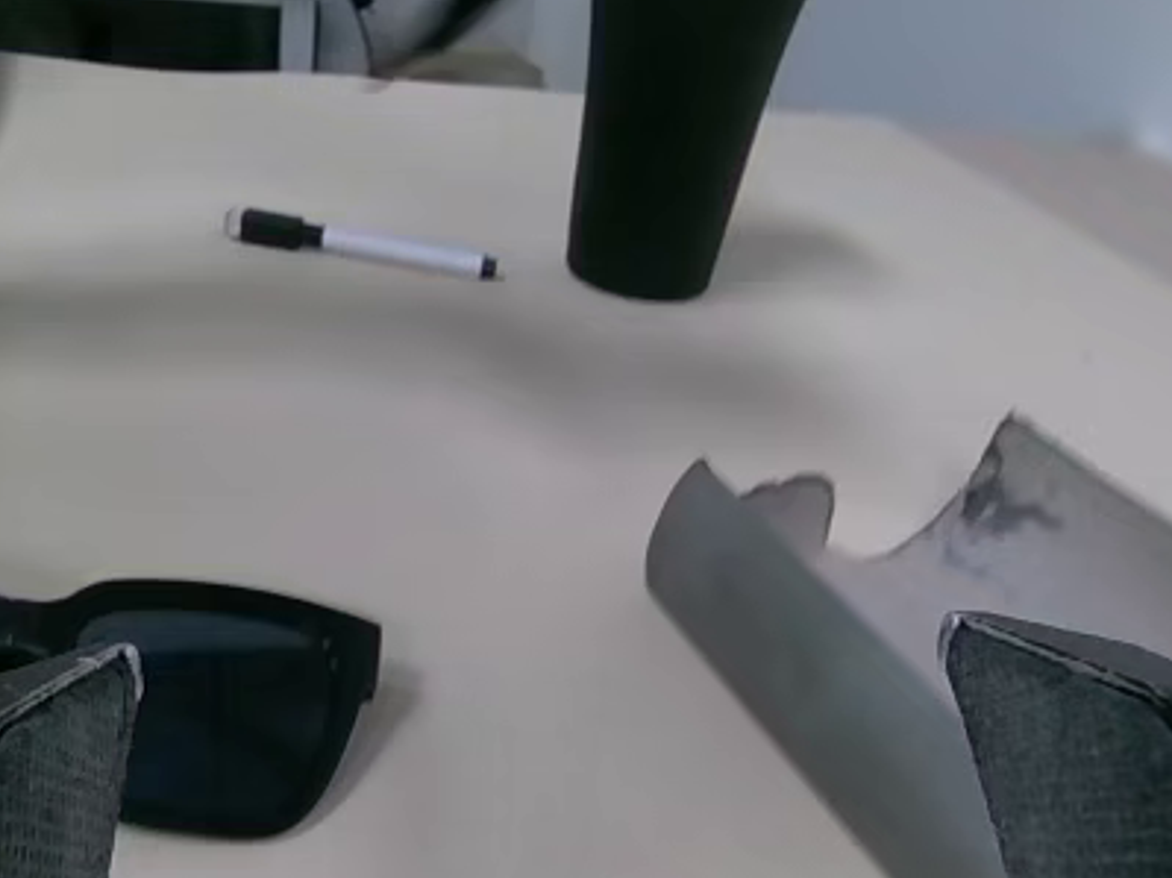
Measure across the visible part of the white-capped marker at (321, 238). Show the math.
True span ≈ 11.3 cm
Edges: (226, 222), (499, 268)
Span in pixels = √((499 − 226)² + (268 − 222)²) = 277 px
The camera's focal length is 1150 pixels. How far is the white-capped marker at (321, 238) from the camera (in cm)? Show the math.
Distance from the camera = focal length × true span / span in pixels = 1150 × 11.3 / 277 = 46.9 cm
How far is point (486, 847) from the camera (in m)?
0.22
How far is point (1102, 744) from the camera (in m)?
0.08
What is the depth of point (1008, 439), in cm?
31.6
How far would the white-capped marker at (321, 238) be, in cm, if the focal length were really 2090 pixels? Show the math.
Distance from the camera = focal length × true span / span in pixels = 2090 × 11.3 / 277 = 85.3 cm
